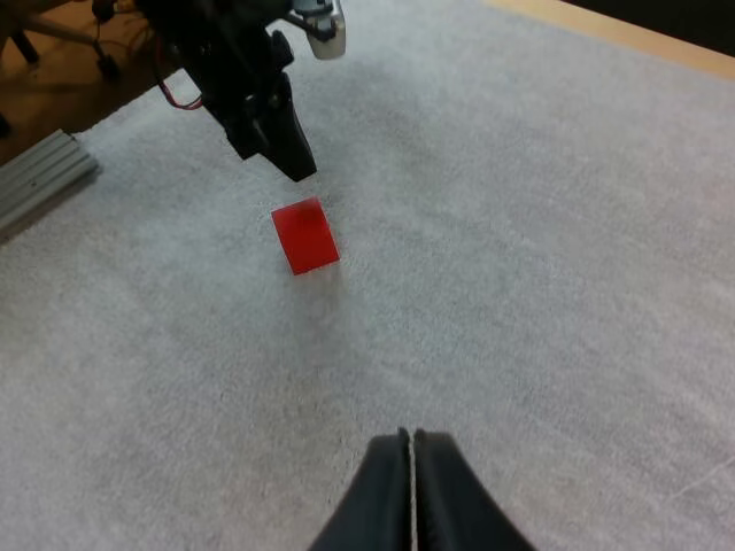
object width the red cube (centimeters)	3.9
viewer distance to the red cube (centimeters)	54.2
